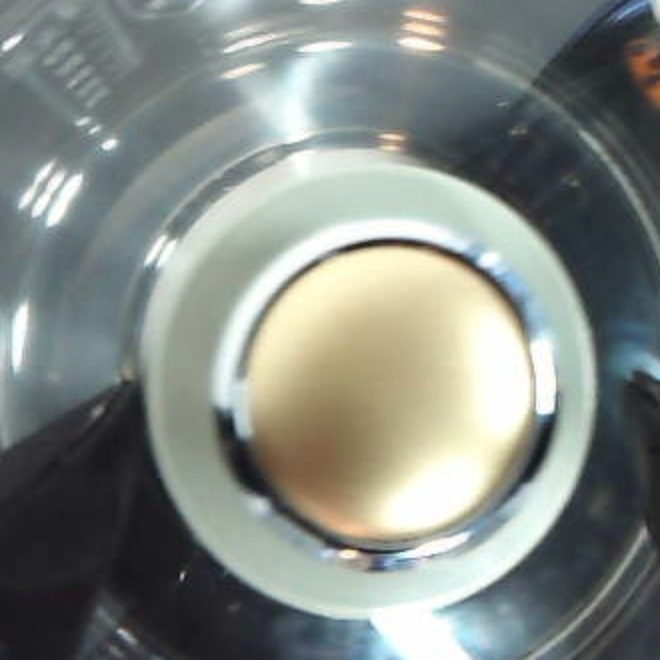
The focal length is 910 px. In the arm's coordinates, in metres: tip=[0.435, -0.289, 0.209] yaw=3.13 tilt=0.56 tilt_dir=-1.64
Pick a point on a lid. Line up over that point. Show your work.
Lid: pixel (397, 181)
Where the gripper would land: (390, 441)
Offset right in the picture ≈ 0.001 m
Offset up in the picture ≈ 0.034 m
Picture right, in the arm's axes = (cos(yaw), sin(yaw)) = (cos(3.13), sin(3.13)) = (-1.000, 0.012)
Picture up, in the arm's axes = (-sin(yaw), cos(yaw)) = (-0.012, -1.000)
Move = offset right × picture right + offset up × picture up = 0.001 × (-1.000, 0.012) + 0.034 × (-0.012, -1.000) = (-0.001, -0.034) m
New position = tip + move = (0.435, -0.289) + (-0.001, -0.034) = (0.434, -0.323) m
Distance to move = √((-0.001)² + (-0.034)²) = 0.034 m
Lined up before moving (within 0.02 m)? 0.034 ≥ 0.02, so no
